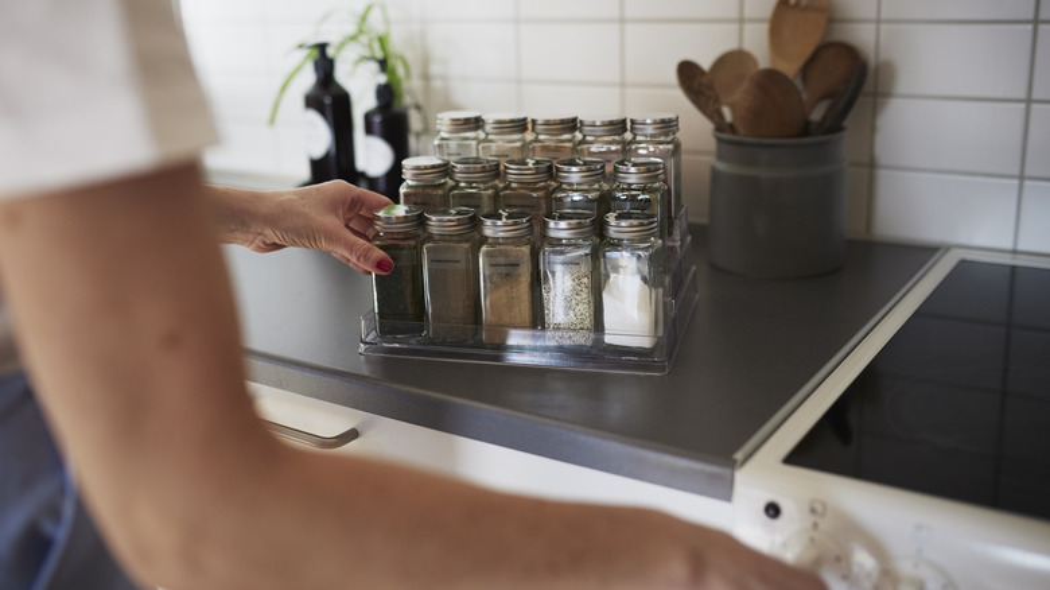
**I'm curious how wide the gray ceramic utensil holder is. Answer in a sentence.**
That'd be about 0.5 ft.

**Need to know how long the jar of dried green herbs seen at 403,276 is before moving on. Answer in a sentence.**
That's around 0.4 ft.

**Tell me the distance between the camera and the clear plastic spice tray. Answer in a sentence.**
It's about 4.1 ft away.

